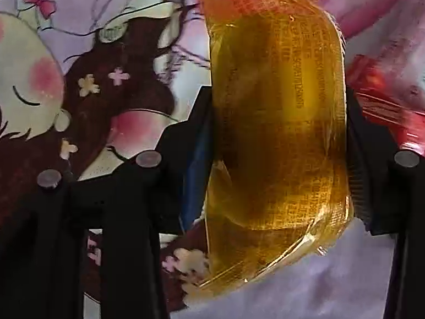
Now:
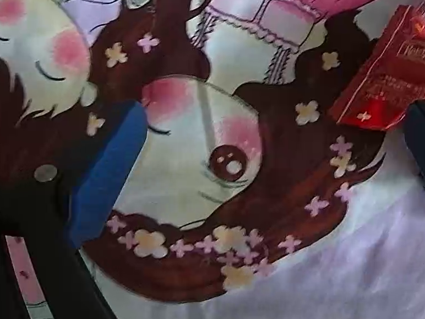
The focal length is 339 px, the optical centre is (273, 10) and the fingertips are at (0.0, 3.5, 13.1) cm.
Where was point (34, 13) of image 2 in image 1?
[12, 38]
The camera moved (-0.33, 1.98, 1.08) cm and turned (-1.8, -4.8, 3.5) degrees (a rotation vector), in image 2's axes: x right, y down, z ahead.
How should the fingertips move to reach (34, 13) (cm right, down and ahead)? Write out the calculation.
In image 1: (12, 38)
Lens distortion: too large to triangulate
Depth by eye ≈ 16.6 cm
Right of the camera ≈ -14.3 cm
Down from the camera ≈ 0.2 cm
Offset = (right, down, depth) - fingertips = (-14.3, 0.2, 16.6) - (0.0, 3.5, 13.1) = (-14.3, -3.3, 3.5) cm
If I closed now, would that point be between the fingertips? no
